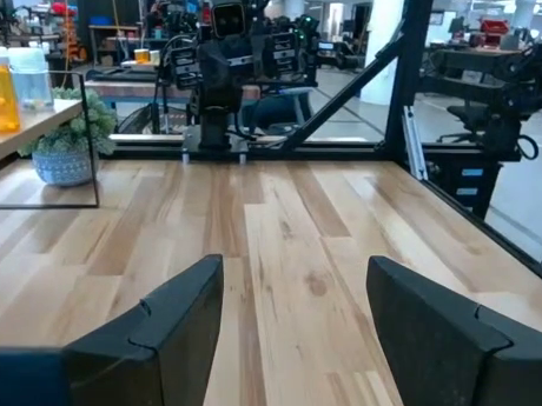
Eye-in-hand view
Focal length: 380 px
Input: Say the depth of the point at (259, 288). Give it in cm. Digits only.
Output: 38.1
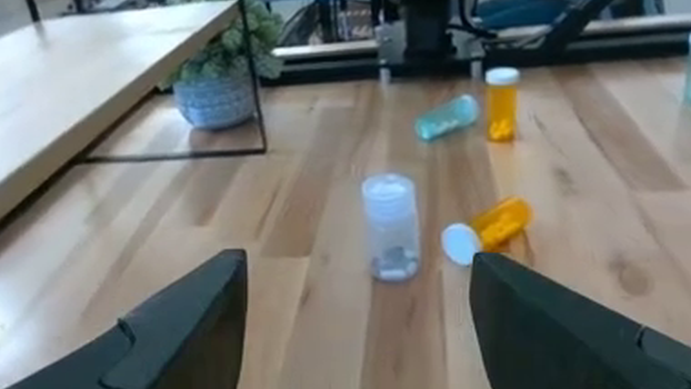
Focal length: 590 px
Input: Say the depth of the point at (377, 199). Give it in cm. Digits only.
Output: 35.2
